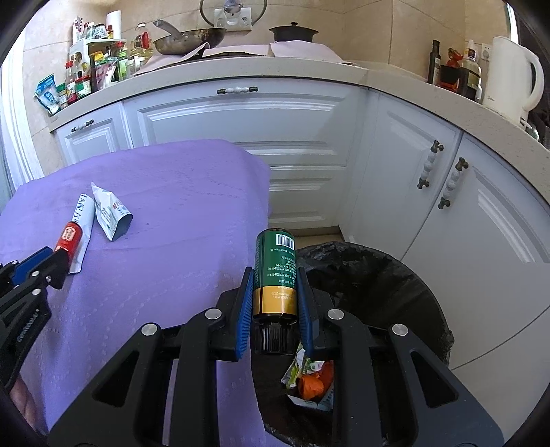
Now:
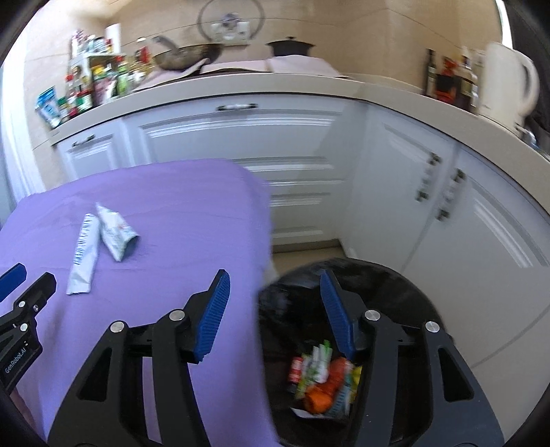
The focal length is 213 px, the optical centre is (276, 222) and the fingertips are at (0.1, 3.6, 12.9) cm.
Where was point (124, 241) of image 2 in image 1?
[118, 220]
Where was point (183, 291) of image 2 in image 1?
[174, 269]
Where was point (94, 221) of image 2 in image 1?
[88, 201]
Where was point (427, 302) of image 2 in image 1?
[427, 291]
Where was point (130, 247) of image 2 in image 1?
[124, 226]
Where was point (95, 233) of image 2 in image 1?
[88, 213]
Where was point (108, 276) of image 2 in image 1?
[100, 256]
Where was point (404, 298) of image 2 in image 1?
[404, 286]
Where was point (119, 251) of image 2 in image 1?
[112, 230]
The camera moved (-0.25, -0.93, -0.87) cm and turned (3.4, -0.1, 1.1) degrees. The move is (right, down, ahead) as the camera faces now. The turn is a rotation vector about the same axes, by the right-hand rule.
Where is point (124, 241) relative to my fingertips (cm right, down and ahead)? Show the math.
In image 1: (118, 220)
Lens distortion: too large to triangulate
Depth ≈ 19.0 cm
Right of the camera ≈ -16.6 cm
Down from the camera ≈ 2.1 cm
Offset = (right, down, depth) − fingertips = (-16.6, 2.1, 19.0) − (0.1, 3.6, 12.9) = (-16.7, -1.5, 6.1) cm
Is that point where the fingertips would close? no
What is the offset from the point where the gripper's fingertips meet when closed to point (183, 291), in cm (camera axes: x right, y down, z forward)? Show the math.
In image 1: (174, 269)
Lens distortion: too large to triangulate
Depth ≈ 16.8 cm
Right of the camera ≈ -8.2 cm
Down from the camera ≈ 6.1 cm
Offset = (right, down, depth) − fingertips = (-8.2, 6.1, 16.8) − (0.1, 3.6, 12.9) = (-8.3, 2.5, 3.9) cm
Is that point where the fingertips would close? no
